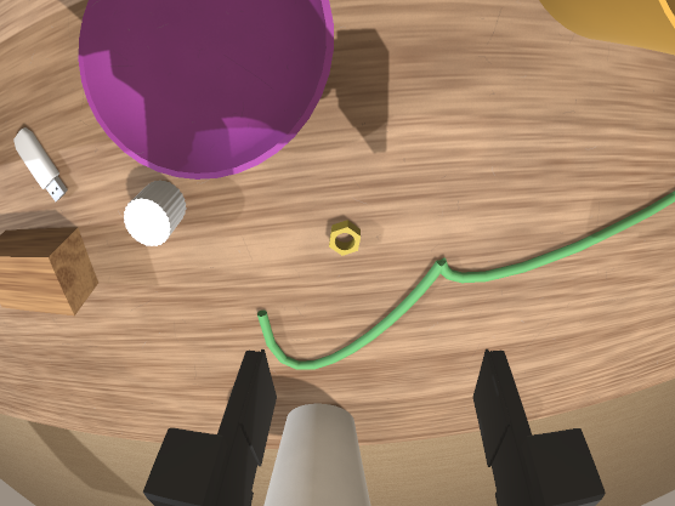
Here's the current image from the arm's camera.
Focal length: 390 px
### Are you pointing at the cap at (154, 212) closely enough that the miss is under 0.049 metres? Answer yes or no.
No

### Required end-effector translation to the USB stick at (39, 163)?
0.202 metres to the left; 0.054 metres up; 0.088 metres forward

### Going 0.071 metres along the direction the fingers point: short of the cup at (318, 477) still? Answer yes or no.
No

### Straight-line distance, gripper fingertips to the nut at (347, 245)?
Approximately 0.108 metres

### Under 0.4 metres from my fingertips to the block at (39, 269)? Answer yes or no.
Yes

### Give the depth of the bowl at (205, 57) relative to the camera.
Approximately 0.157 metres

